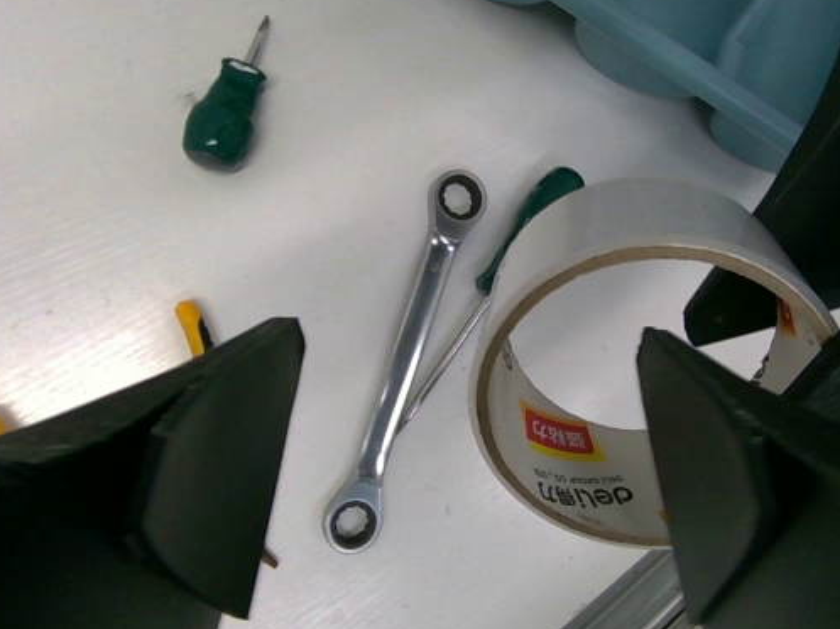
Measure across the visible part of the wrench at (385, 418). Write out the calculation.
Physical size ~ 23.2 cm
Edges: (342, 552), (465, 172)
Apparent size = sqrt((465 - 342)**2 + (552 - 172)**2) = 399 px
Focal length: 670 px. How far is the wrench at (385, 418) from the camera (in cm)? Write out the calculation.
Distance from the camera = focal length * physical size / apparent size = 670 * 23.2 / 399 = 39.0 cm
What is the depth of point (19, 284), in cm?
32.6
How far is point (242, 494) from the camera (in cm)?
11.9
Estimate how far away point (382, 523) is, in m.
0.382
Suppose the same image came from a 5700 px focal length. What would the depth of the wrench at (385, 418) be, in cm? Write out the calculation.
Distance from the camera = focal length * physical size / apparent size = 5700 * 23.2 / 399 = 331.4 cm
